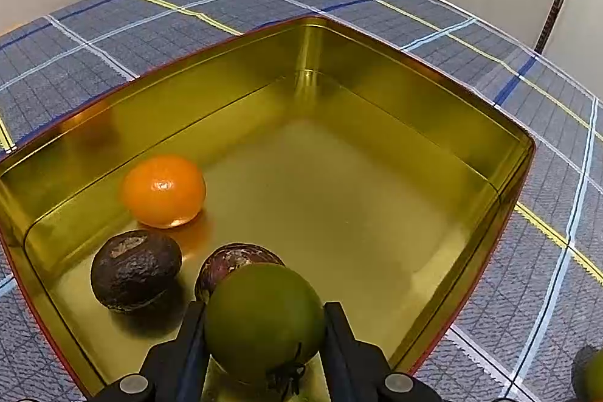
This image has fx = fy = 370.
Question: Would sliding the orange fruit located at x=161, y=189 rightward in the image start closing the horizontal gap to the green fruit located at x=263, y=315? Answer in JSON.
Answer: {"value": "yes"}

Question: To put the green fruit located at x=263, y=315 on the opposite side of the orange fruit located at x=161, y=189 in the camera's view, should it be moved left or right? Answer in JSON.
Answer: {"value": "left"}

Question: If pixel size alone were used to judge real size, would that method overestimate or underestimate the orange fruit located at x=161, y=189 relative to the green fruit located at x=263, y=315? Answer in JSON.
Answer: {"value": "underestimate"}

